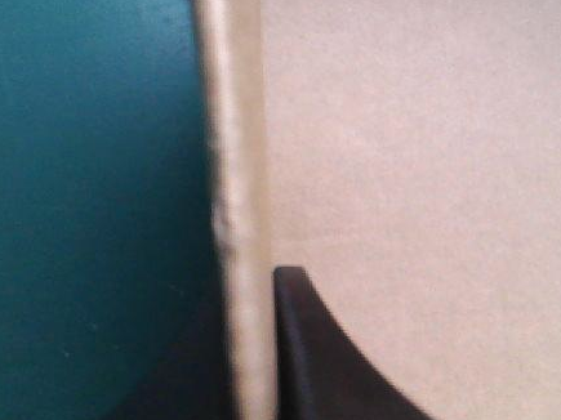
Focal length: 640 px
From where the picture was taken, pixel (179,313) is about 22.3 centimeters away.
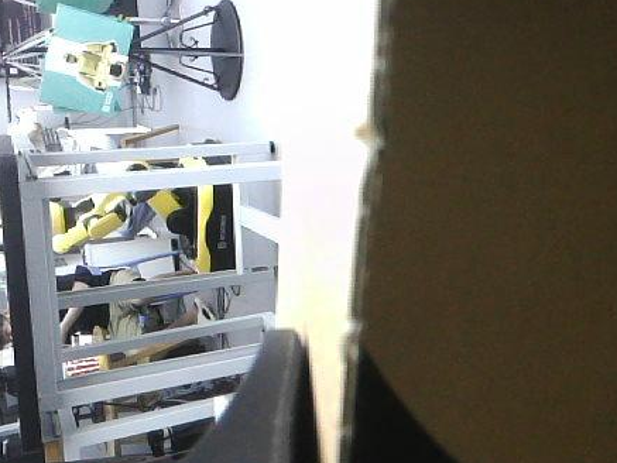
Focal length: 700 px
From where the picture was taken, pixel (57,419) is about 207.8 centimeters away.
